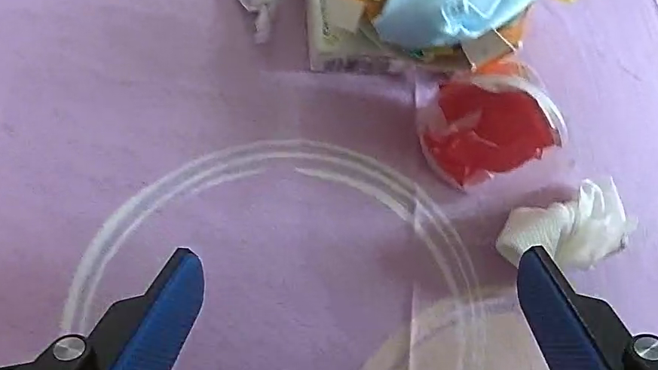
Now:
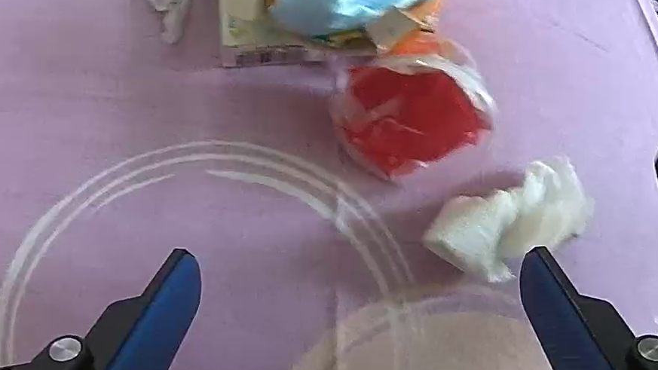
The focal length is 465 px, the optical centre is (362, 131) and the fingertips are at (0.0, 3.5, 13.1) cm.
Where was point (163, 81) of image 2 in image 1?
[251, 79]
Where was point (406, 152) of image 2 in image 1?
[480, 163]
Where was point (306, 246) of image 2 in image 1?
[385, 245]
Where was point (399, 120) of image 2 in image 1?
[479, 133]
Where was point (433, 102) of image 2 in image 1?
[511, 118]
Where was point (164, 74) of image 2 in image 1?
[252, 73]
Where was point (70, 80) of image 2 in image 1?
[153, 69]
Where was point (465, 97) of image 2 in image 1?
[542, 116]
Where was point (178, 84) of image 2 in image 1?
[265, 84]
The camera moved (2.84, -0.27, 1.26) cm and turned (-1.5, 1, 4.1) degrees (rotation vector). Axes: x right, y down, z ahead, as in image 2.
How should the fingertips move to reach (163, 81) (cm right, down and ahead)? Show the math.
In image 1: (251, 79)
Lens distortion: too large to triangulate
Estimated depth: about 16.8 cm
Right of the camera: about -7.7 cm
Down from the camera: about -1.9 cm
From the fingertips = (right, down, depth) - fingertips = (-7.7, -1.9, 16.8) - (0.0, 3.5, 13.1) = (-7.7, -5.4, 3.7) cm
Between the fingers? no
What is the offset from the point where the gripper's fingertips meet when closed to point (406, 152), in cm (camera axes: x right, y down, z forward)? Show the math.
In image 1: (480, 163)
Lens distortion: small
Without the rotation = (480, 163) rotated by (1.5, -1, -4.1) degrees = (473, 143)
Parallax in x = 473 - 406 = 67 px
Pixels from centre = 473 - 362 = 111 px
Depth = (focal length * move right - pixels from centre * move ahead) / parallax = (465 * 2.84 - 111 * 1.26) / 67 = (1320.6 - 139.86) / 67 = 1180.74 / 67 = 17.6 cm
Right of the camera = (x - centre x) * depth / focal length = (406 - 362) * 17.6 / 465 = 1.7 cm
Down from the camera = (y - centre y) * depth / focal length = (152 - 131) * 17.6 / 465 = 0.8 cm
From the fingertips = (right, down, depth) - fingertips = (1.7, 0.8, 17.6) - (0.0, 3.5, 13.1) = (1.7, -2.7, 4.5) cm
Between the fingers? no
